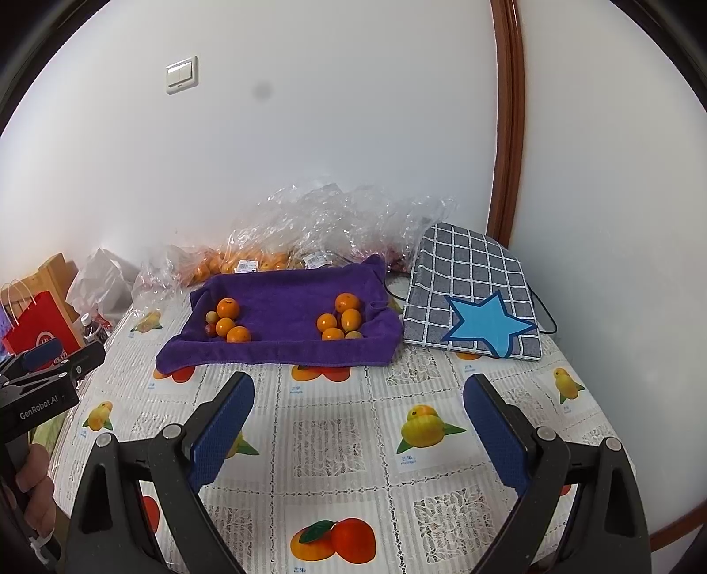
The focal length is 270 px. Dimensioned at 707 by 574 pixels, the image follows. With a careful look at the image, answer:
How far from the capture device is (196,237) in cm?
62.6

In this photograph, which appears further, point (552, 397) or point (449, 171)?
point (449, 171)

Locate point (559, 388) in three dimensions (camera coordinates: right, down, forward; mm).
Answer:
(304, 134, 313)

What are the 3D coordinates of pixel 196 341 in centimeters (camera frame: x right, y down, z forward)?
(-25.0, 6.5, 36.3)

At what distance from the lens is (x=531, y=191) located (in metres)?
0.532

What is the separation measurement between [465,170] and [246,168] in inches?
21.66

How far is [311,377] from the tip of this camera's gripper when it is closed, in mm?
251

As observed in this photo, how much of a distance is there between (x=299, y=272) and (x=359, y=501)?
0.422 metres

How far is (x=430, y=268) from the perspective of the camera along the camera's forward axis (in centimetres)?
50.2

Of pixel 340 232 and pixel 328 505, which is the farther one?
pixel 340 232

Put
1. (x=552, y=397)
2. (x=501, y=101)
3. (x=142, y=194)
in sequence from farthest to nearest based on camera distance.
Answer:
(x=142, y=194) > (x=501, y=101) > (x=552, y=397)

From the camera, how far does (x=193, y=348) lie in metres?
0.359

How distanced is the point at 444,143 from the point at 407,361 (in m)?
0.532

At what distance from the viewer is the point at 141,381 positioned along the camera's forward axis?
1.071 feet

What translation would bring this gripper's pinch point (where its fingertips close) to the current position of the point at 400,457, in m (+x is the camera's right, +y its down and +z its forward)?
(0.045, 0.139, 0.134)

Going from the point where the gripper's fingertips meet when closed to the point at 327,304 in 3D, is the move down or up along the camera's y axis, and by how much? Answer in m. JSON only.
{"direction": "up", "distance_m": 0.027}

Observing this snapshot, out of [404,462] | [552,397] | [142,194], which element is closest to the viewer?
[404,462]

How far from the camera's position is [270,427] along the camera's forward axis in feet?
0.970

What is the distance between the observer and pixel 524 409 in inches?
11.69

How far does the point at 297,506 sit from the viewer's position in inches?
8.47

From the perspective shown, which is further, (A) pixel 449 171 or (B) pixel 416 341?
(A) pixel 449 171

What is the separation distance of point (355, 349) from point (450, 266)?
0.272 m

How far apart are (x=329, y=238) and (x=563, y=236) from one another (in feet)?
1.698

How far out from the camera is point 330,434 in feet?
0.954

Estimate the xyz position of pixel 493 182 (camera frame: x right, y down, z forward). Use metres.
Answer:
(0.370, -0.323, 0.630)

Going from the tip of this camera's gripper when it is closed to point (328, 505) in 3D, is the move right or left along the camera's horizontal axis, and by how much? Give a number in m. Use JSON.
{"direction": "left", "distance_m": 0.033}

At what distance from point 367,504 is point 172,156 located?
2.603 ft
